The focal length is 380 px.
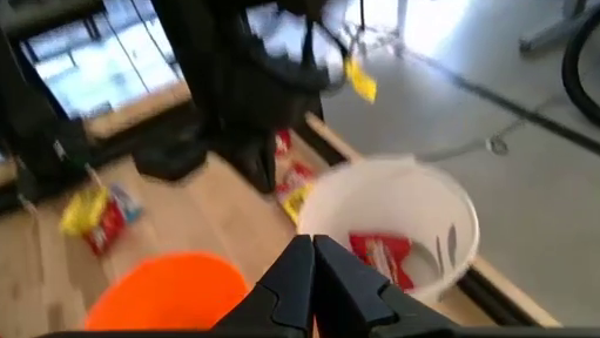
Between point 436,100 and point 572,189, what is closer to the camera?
point 572,189

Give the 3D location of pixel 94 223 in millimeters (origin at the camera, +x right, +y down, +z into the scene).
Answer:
(-291, 77, 520)

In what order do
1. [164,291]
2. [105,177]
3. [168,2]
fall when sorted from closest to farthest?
[168,2]
[164,291]
[105,177]

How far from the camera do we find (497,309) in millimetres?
354

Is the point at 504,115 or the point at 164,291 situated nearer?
the point at 164,291

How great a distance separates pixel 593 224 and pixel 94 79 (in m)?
3.067

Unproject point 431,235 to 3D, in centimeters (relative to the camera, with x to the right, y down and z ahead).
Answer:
(13.2, 6.7, 38.7)

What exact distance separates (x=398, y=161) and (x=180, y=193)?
330 mm

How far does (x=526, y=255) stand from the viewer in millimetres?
1321

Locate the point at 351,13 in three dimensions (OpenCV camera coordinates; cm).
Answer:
(37.9, -115.2, 289.4)

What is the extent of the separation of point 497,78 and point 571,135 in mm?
523

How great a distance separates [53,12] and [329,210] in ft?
2.854

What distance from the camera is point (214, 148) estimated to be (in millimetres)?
297

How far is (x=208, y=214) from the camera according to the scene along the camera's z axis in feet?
1.684

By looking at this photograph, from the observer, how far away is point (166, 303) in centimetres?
35.0

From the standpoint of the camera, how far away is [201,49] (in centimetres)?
26.4

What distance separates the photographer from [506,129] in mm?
1783

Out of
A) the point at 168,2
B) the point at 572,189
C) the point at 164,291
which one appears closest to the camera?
the point at 168,2

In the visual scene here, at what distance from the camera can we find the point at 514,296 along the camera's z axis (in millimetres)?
361

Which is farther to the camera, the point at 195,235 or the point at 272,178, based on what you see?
the point at 195,235

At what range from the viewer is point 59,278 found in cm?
47.0

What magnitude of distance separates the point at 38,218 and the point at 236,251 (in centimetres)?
33.9

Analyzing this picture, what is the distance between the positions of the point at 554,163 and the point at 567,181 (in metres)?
0.100
